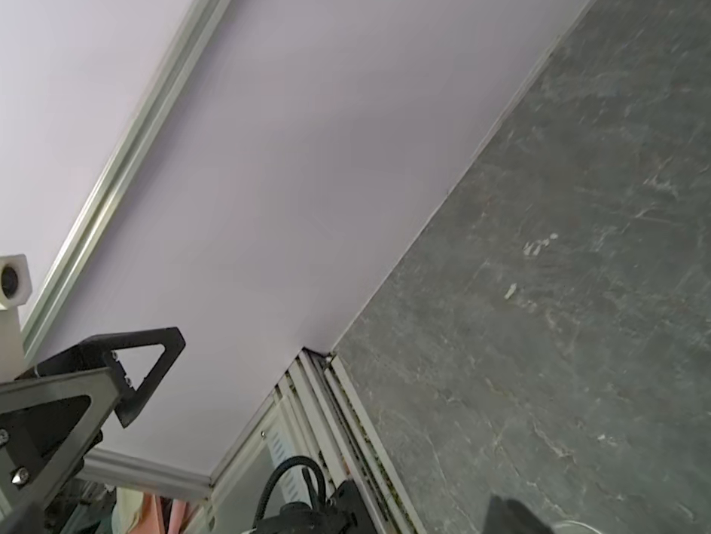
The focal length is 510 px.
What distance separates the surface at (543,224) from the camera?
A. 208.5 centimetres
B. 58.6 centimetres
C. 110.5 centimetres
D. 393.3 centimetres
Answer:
B
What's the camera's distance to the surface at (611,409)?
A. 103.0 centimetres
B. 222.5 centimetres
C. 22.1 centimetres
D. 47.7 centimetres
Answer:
D
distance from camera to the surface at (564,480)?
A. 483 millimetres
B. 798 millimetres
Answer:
A
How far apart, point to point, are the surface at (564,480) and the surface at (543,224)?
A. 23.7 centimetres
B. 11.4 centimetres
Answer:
A
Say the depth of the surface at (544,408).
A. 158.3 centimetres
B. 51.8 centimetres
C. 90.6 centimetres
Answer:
B
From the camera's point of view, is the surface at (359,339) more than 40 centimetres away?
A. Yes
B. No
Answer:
A
